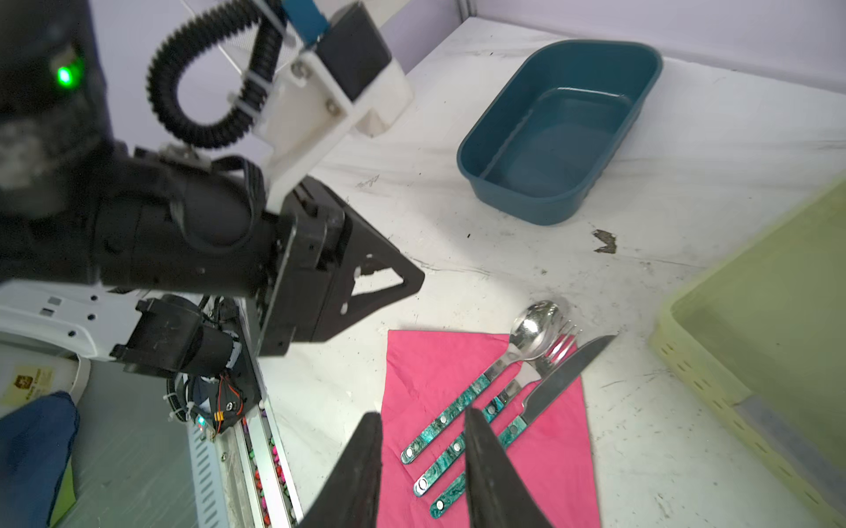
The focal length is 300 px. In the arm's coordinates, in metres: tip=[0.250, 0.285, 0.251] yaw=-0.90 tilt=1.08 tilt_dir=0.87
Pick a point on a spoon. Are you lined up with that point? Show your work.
Spoon: at (536, 331)
Spot straight below the gripper: (502, 446)
Error right in the image: about 0.050 m
Error up in the image: about 0.090 m
Image right, in the arm's axes = (cos(yaw), sin(yaw)) = (cos(-0.90), sin(-0.90)) = (0.622, -0.783)
Image up, in the arm's axes = (-sin(yaw), cos(yaw)) = (0.783, 0.622)
Move = error right * image right + error up * image up = 0.050 * (0.622, -0.783) + 0.090 * (0.783, 0.622) = (0.102, 0.017) m
Goal = tip + move = (0.250, 0.285) + (0.102, 0.017) = (0.352, 0.302) m
Length of the move = sqrt(0.102^2 + 0.017^2) = 0.103 m
Lined up (within 0.02 m)? 0.103 >= 0.02, so no
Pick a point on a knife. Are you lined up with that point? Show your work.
Knife: at (553, 386)
Spot straight below the gripper: (502, 446)
Error right in the image: about 0.055 m
Error up in the image: about 0.046 m
Image right, in the arm's axes = (cos(yaw), sin(yaw)) = (cos(-0.90), sin(-0.90)) = (0.622, -0.783)
Image up, in the arm's axes = (-sin(yaw), cos(yaw)) = (0.783, 0.622)
Move = error right * image right + error up * image up = 0.055 * (0.622, -0.783) + 0.046 * (0.783, 0.622) = (0.070, -0.014) m
Goal = tip + move = (0.250, 0.285) + (0.070, -0.014) = (0.320, 0.271) m
Length of the move = sqrt(0.070^2 + (-0.014)^2) = 0.071 m
Lined up (within 0.02 m)? 0.071 >= 0.02, so no
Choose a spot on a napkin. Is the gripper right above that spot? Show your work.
Napkin: at (436, 361)
Spot straight below the gripper: (502, 446)
Error right in the image: about -0.059 m
Error up in the image: about 0.078 m
Image right, in the arm's axes = (cos(yaw), sin(yaw)) = (cos(-0.90), sin(-0.90)) = (0.622, -0.783)
Image up, in the arm's axes = (-sin(yaw), cos(yaw)) = (0.783, 0.622)
Move = error right * image right + error up * image up = -0.059 * (0.622, -0.783) + 0.078 * (0.783, 0.622) = (0.024, 0.095) m
Goal = tip + move = (0.250, 0.285) + (0.024, 0.095) = (0.274, 0.380) m
Length of the move = sqrt(0.024^2 + 0.095^2) = 0.098 m
Lined up (within 0.02 m)? 0.098 >= 0.02, so no
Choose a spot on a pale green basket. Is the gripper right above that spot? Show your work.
Pale green basket: at (750, 332)
Spot straight below the gripper: (502, 446)
Error right in the image: about 0.219 m
Error up in the image: about 0.073 m
Image right, in the arm's axes = (cos(yaw), sin(yaw)) = (cos(-0.90), sin(-0.90)) = (0.622, -0.783)
Image up, in the arm's axes = (-sin(yaw), cos(yaw)) = (0.783, 0.622)
Move = error right * image right + error up * image up = 0.219 * (0.622, -0.783) + 0.073 * (0.783, 0.622) = (0.193, -0.126) m
Goal = tip + move = (0.250, 0.285) + (0.193, -0.126) = (0.443, 0.159) m
Length of the move = sqrt(0.193^2 + (-0.126)^2) = 0.230 m
Lined up (within 0.02 m)? 0.230 >= 0.02, so no
